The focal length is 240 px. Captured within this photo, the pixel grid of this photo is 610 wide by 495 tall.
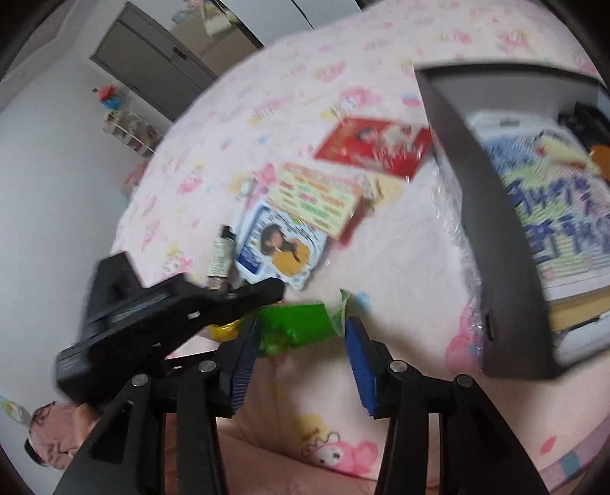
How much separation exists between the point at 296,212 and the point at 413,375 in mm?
196

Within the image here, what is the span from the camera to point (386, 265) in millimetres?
185

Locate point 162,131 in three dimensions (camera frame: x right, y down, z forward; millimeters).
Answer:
(-1604, -1486, 2071)

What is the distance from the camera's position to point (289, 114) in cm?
36.1

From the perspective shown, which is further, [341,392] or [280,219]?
[280,219]

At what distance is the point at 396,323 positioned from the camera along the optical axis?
164 mm

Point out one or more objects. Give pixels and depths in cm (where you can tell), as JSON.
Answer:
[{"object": "green bag", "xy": [301, 324], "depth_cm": 15.4}, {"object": "wardrobe", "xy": [153, 65]}, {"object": "black container", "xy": [492, 229], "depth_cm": 9.4}, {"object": "small shelf", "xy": [130, 130], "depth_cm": 160.5}]

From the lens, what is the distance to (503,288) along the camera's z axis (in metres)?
0.088

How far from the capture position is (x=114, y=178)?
1.621 meters

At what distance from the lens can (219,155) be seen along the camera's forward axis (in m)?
0.429

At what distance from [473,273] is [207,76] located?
8.796ft

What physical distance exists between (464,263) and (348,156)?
0.576ft

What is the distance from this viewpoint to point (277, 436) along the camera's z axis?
0.185 metres

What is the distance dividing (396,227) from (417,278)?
0.051 meters

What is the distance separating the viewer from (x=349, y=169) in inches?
9.62

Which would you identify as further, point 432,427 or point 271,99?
point 271,99

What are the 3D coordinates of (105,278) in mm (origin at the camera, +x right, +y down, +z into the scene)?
(-144, 13, 129)

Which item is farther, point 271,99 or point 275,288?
point 271,99
